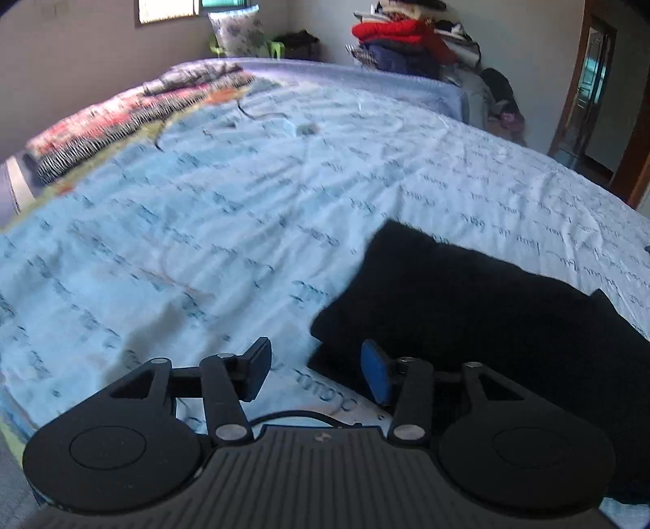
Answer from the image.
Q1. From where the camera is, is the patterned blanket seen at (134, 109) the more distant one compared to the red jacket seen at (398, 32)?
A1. no

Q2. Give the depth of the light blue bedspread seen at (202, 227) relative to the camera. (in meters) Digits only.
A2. 0.304

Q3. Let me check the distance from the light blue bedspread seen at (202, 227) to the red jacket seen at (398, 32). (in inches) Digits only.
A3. 76.9

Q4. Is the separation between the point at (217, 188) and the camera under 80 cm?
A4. yes

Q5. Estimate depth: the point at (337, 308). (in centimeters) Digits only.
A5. 23.2

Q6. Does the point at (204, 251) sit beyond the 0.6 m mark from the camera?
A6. no

